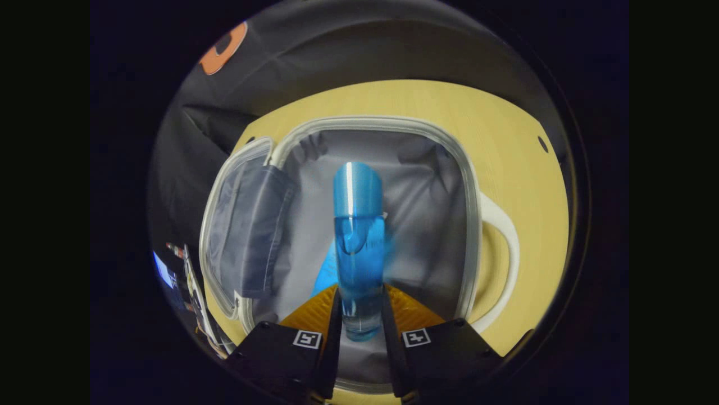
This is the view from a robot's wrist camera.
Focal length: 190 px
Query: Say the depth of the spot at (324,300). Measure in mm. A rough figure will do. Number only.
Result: 114
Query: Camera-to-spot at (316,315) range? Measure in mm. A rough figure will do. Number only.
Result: 91
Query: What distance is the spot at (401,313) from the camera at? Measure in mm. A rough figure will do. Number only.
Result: 93
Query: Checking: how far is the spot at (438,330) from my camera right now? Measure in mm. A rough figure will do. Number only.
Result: 65
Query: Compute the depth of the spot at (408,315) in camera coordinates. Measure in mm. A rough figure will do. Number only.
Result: 88
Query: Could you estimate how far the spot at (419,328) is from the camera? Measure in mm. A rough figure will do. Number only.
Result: 71
